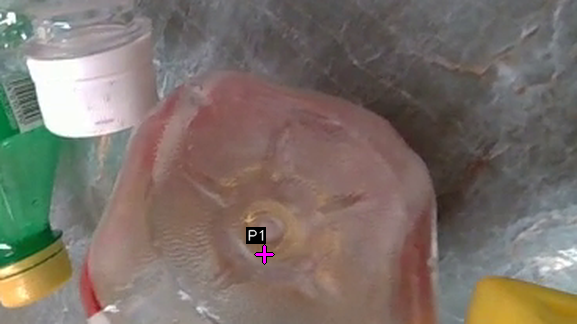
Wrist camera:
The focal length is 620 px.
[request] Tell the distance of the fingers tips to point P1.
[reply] From the end effector fingertips to point P1 it is 1.1 cm.
